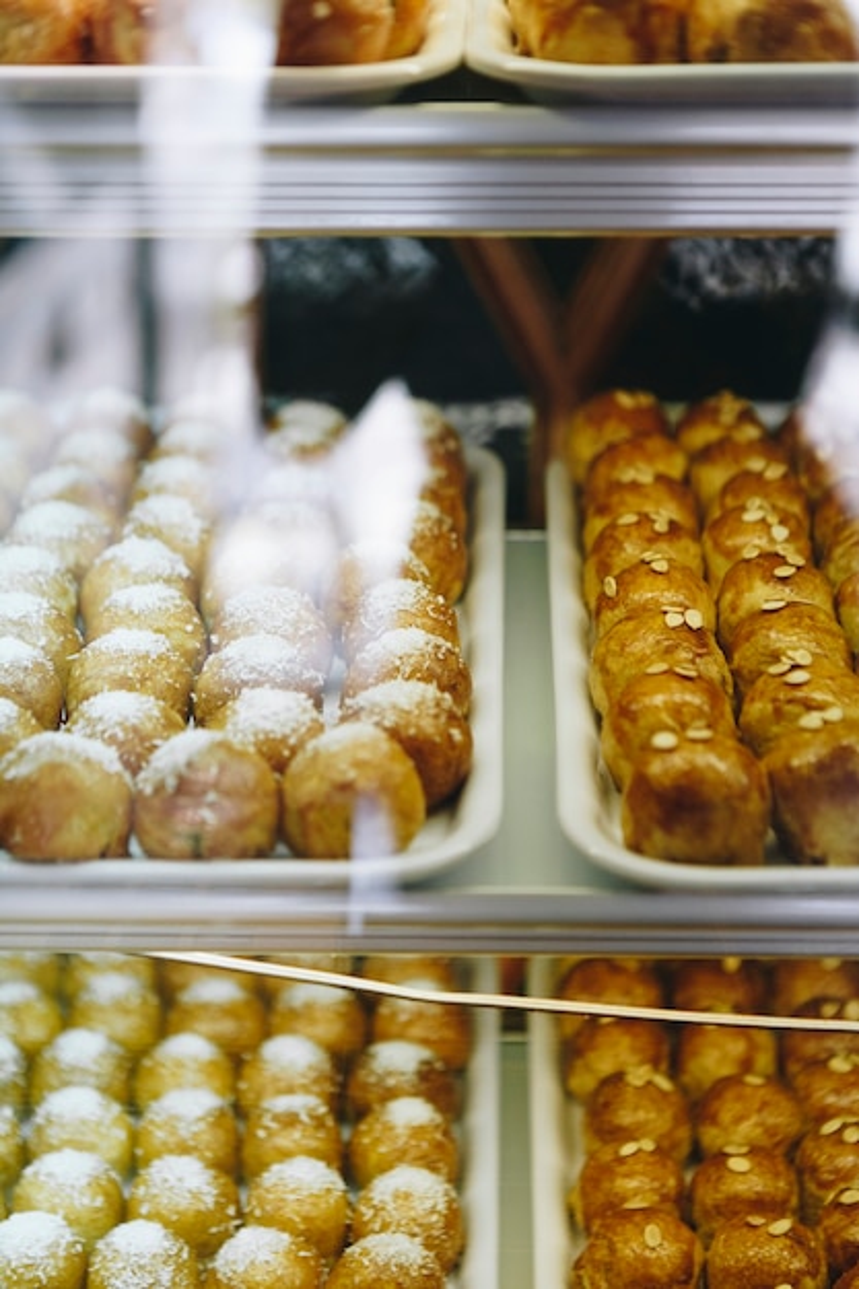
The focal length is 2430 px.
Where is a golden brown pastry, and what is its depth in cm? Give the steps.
Position in the image: (699, 804)
Edges: (621, 802), (769, 806)
Apparent size = √((769 - 621)² + (806 - 802)²) = 148 px
True size ≈ 6.5 cm
Depth = focal length · true size / apparent size = 2430 · 6.5 / 148 = 106.7 cm
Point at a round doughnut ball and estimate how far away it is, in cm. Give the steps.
Position in the image: (207, 799)
Edges: (136, 793), (277, 806)
Apparent size = √((277 - 136)² + (806 - 793)²) = 142 px
True size ≈ 6.2 cm
Depth = focal length · true size / apparent size = 2430 · 6.2 / 142 = 106.1 cm
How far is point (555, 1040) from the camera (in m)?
1.314
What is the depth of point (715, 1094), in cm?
126.7
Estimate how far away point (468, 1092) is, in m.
1.298
